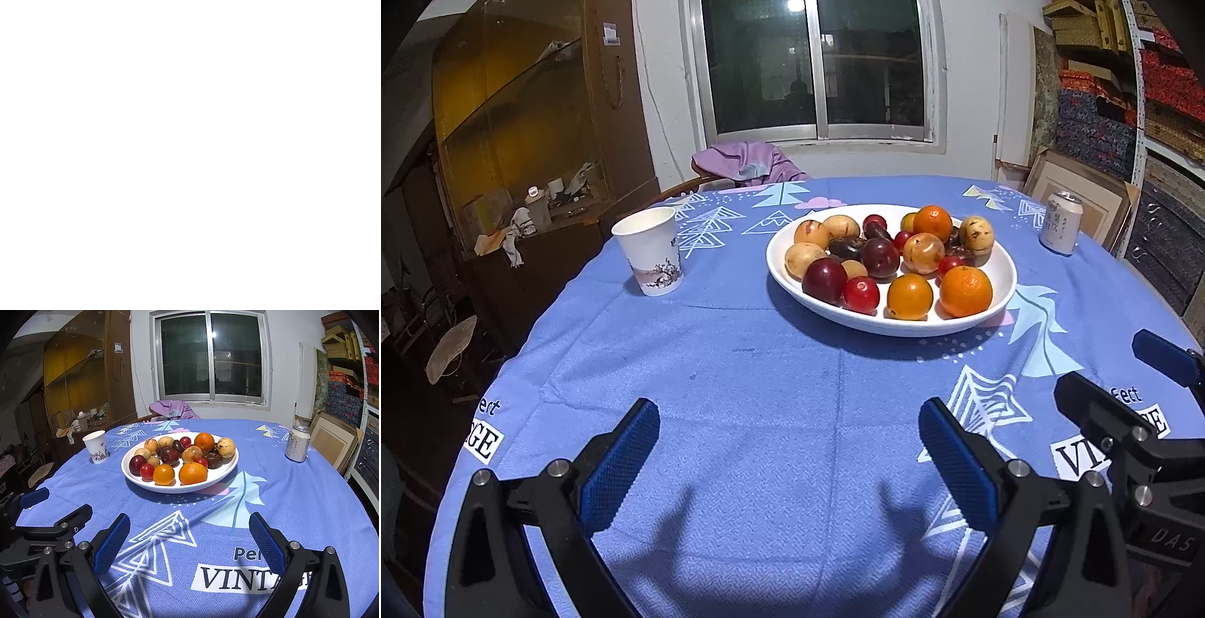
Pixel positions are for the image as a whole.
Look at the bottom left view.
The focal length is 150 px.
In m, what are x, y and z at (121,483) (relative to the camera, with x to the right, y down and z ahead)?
(-0.145, 0.041, 0.290)

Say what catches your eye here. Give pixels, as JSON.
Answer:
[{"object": "white plate", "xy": [225, 470]}]

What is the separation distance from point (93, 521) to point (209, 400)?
1.49 meters

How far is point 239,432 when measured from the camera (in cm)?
51.5

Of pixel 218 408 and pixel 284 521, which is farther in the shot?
pixel 218 408

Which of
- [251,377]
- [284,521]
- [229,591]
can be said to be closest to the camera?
[229,591]

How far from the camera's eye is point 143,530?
191mm

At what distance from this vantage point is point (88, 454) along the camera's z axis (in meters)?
0.43

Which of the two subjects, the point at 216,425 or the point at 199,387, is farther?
the point at 199,387

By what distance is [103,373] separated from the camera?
37.13 inches

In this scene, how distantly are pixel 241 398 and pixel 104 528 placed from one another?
154.0 centimetres

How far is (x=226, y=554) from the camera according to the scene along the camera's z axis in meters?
0.15

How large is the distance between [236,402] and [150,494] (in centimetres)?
137.4

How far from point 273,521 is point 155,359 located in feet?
5.42

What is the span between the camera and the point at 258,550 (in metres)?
0.15

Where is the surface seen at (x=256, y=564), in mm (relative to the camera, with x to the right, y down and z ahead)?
(80, 118, 133)

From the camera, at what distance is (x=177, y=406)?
114.0 cm

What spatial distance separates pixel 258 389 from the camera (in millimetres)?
1276
